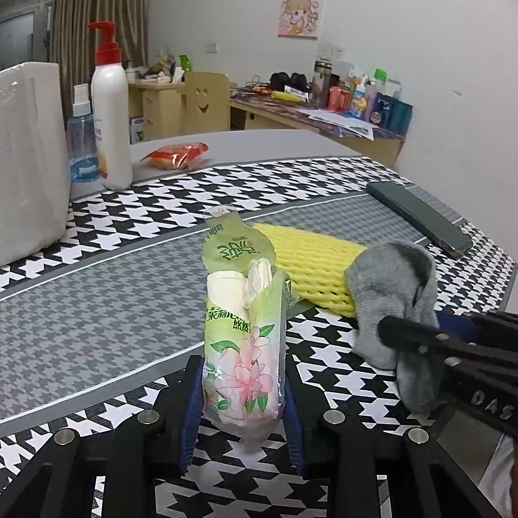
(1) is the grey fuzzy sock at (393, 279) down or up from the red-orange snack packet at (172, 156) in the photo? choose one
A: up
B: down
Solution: B: down
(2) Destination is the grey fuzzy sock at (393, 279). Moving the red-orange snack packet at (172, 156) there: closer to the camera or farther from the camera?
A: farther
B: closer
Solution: B: closer
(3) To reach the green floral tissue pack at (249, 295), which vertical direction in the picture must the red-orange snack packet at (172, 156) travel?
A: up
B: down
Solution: B: down
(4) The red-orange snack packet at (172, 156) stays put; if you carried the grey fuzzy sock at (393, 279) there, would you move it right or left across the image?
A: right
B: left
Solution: B: left
